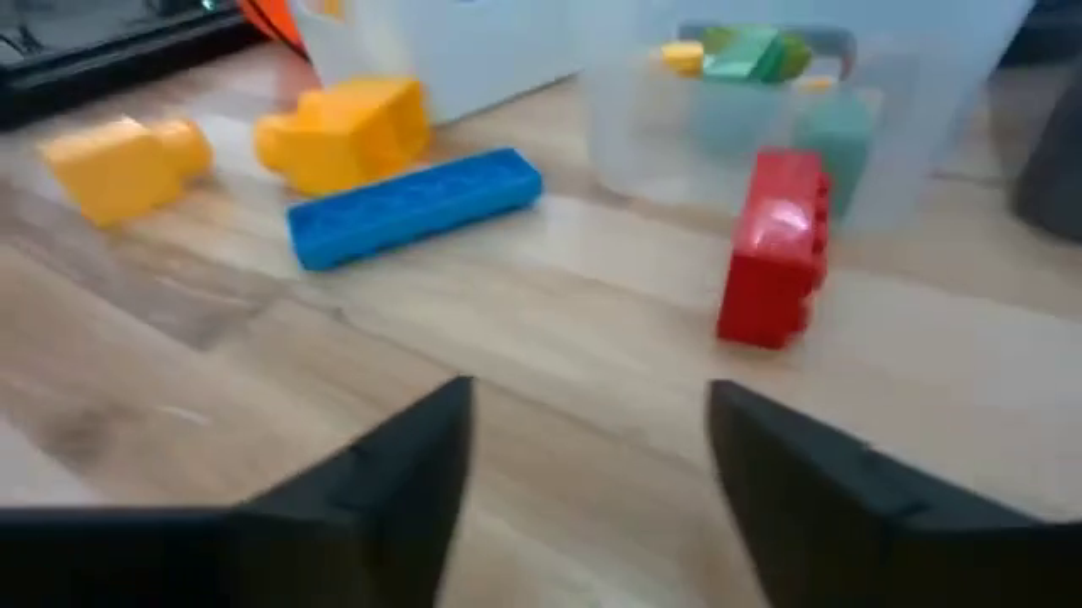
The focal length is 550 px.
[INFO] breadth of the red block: 2.6 centimetres
